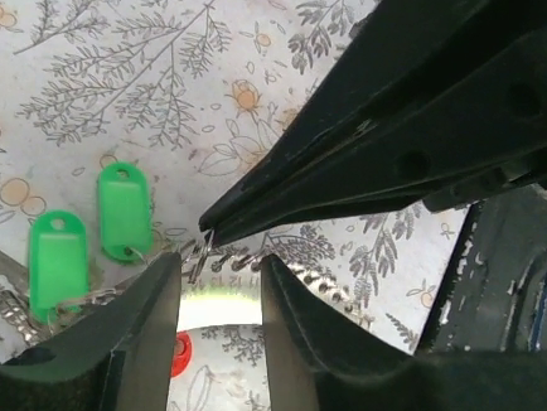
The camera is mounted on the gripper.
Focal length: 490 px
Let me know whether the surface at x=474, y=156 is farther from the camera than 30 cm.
No

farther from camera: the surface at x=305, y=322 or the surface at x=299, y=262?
The surface at x=299, y=262

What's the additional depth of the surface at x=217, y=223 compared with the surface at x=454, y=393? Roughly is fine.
About 14 cm

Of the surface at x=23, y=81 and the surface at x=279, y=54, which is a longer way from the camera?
The surface at x=279, y=54

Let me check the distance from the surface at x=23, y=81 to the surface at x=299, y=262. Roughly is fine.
About 16 cm

